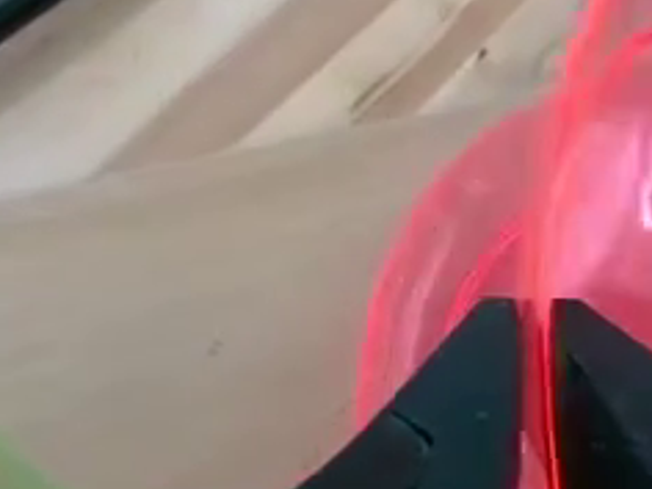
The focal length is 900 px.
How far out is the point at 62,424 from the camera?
0.170 m

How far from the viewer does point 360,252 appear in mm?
192

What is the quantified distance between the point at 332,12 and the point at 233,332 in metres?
0.253

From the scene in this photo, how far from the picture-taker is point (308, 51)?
0.392 m

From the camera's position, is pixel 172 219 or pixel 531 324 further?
pixel 172 219

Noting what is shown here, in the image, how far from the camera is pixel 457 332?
9.3cm

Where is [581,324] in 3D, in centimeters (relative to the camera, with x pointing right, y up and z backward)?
(2.7, -0.9, -9.3)

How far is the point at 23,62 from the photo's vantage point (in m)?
0.370

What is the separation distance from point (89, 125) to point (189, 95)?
0.040 m

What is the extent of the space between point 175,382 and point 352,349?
34 millimetres

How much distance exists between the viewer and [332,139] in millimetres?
203

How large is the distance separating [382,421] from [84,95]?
0.319 metres

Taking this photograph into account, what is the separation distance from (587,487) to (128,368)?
0.366 ft

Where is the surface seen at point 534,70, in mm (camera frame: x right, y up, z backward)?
(97, 81, -404)

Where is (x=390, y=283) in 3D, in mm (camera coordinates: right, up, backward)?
(14, -8, -186)

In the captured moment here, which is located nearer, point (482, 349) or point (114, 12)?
point (482, 349)

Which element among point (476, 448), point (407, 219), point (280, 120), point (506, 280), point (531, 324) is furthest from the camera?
point (280, 120)

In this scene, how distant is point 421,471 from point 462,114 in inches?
6.06

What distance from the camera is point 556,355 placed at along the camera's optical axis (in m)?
0.091

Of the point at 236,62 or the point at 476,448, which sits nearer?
the point at 476,448

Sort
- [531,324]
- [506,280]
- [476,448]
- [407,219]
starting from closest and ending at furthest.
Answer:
[476,448] → [531,324] → [506,280] → [407,219]

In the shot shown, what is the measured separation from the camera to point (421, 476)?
0.209 feet

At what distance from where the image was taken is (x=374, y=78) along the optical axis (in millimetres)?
390
